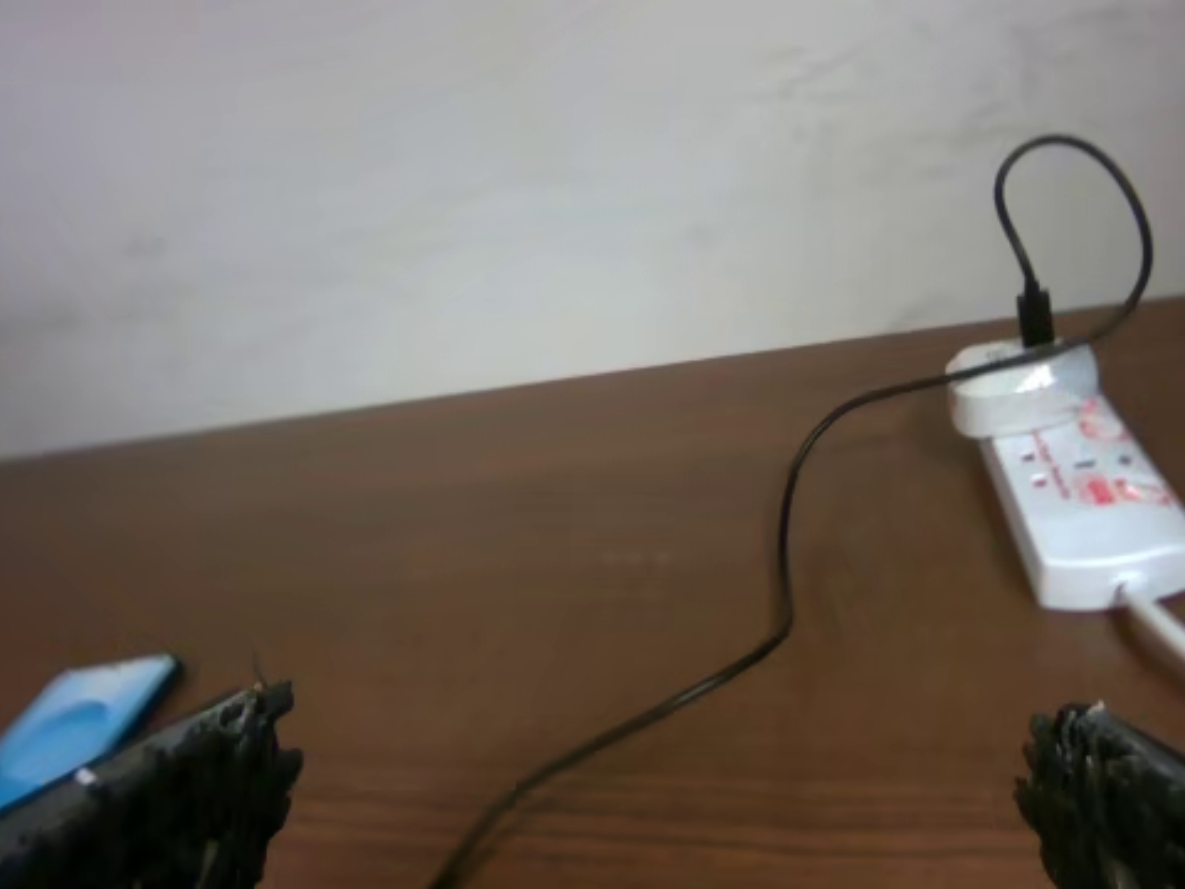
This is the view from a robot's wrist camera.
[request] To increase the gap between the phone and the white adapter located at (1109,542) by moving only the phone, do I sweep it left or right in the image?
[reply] Left.
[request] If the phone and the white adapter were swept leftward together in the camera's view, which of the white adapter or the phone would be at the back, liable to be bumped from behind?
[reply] The white adapter.
